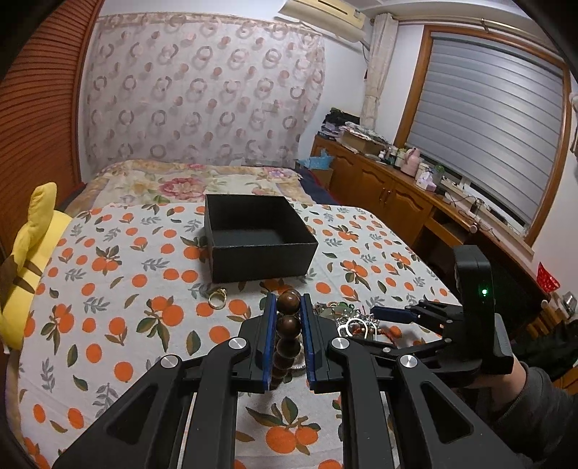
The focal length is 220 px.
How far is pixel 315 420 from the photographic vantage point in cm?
15.3

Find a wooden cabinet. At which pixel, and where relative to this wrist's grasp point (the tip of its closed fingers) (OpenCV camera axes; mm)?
(379, 180), offset (698, -535, 1435)

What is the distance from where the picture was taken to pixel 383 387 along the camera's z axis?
0.064 meters

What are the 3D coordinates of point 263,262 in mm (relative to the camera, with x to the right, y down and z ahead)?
(-29, 20, 260)

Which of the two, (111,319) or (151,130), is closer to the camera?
(111,319)

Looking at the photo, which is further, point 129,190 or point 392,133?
point 392,133

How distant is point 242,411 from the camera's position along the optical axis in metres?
0.147

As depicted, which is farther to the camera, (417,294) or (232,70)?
(232,70)

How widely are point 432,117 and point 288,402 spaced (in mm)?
2217

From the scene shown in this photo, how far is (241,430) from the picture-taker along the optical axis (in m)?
0.132

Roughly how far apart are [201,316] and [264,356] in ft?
0.543

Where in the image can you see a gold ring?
(218, 297)

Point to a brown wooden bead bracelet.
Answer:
(289, 324)

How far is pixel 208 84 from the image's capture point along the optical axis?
1.485 m

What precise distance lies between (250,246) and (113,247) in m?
0.212

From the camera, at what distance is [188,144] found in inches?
69.45

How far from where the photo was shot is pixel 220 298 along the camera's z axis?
0.240 m

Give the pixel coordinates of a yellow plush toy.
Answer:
(28,259)

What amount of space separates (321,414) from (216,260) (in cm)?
19.0

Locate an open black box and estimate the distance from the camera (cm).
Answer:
(258,238), 34.7 cm

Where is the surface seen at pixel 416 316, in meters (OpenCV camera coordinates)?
(0.152, 0.084, 0.224)

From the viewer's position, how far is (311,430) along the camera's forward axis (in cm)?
14.3
